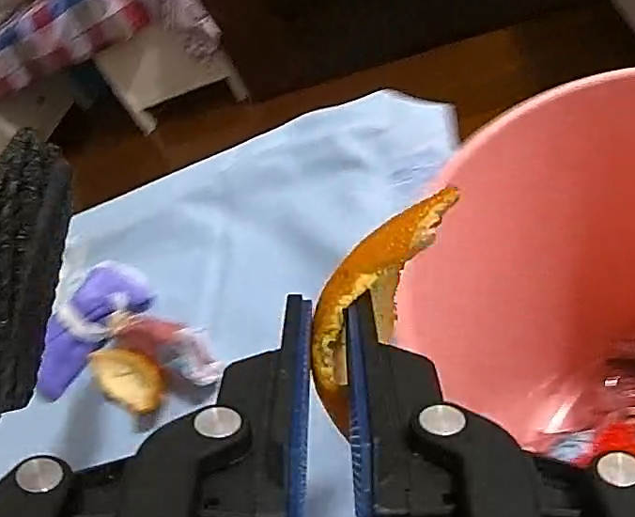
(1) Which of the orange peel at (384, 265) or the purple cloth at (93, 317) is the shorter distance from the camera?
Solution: orange peel
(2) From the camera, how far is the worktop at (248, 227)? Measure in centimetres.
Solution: 36.8
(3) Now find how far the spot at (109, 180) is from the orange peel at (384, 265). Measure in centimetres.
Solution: 171.5
